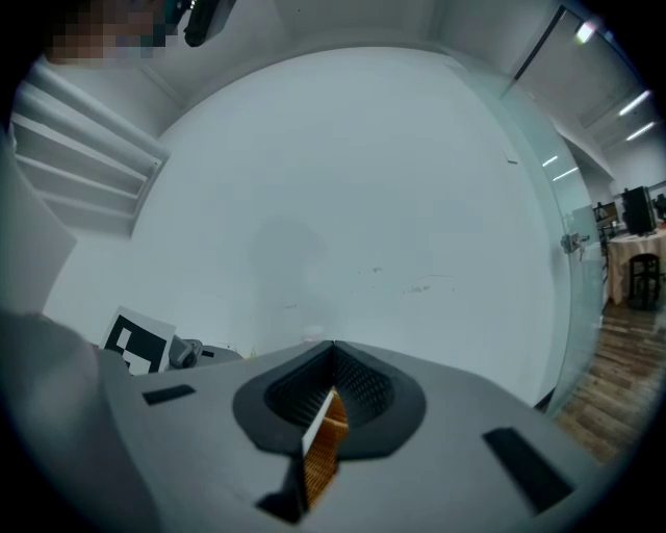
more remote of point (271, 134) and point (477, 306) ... point (271, 134)
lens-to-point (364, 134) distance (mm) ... 434
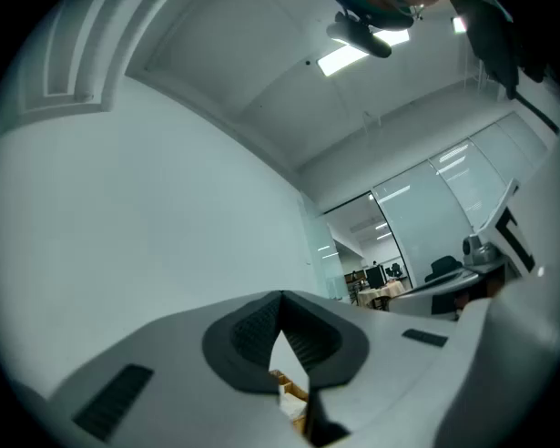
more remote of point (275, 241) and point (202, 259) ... point (275, 241)
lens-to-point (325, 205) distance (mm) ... 2096
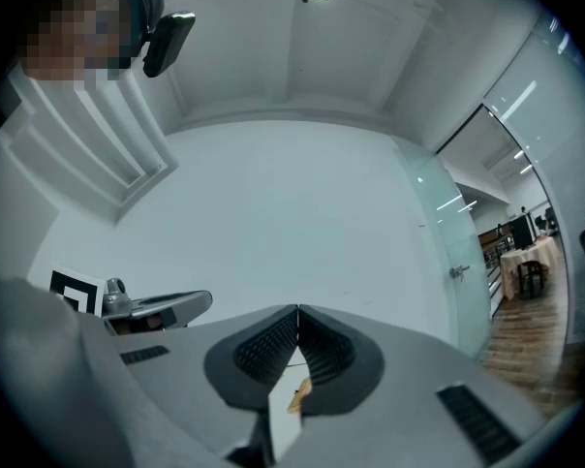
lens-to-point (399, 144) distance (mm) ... 1033
